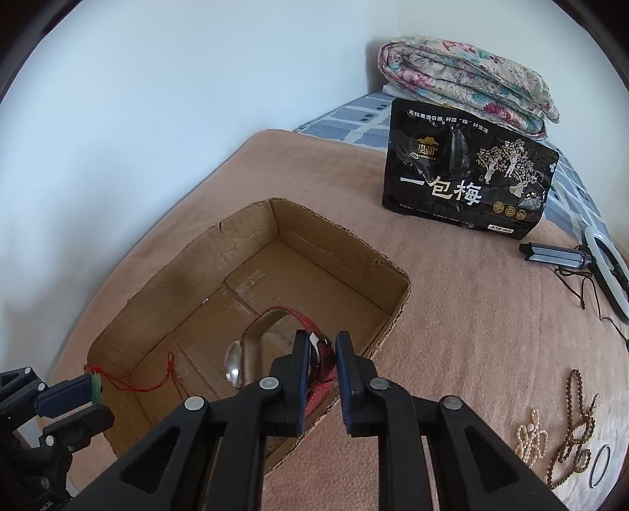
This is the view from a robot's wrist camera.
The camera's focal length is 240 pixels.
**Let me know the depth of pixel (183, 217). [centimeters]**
around 32.1 cm

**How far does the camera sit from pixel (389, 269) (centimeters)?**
around 17.8 cm

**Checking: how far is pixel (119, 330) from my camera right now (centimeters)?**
around 16.5 cm

